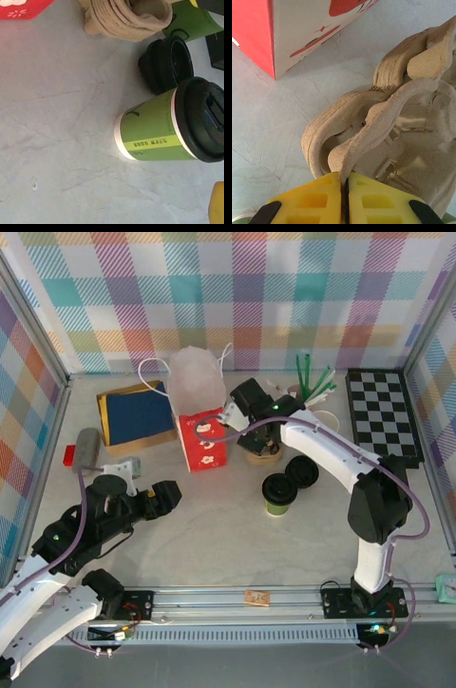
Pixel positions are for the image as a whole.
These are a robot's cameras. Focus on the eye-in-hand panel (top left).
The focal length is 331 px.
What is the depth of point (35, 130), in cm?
34.0
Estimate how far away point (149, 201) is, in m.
0.406
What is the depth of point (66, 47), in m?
0.402
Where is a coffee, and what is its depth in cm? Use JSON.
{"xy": [179, 122], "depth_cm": 31.6}
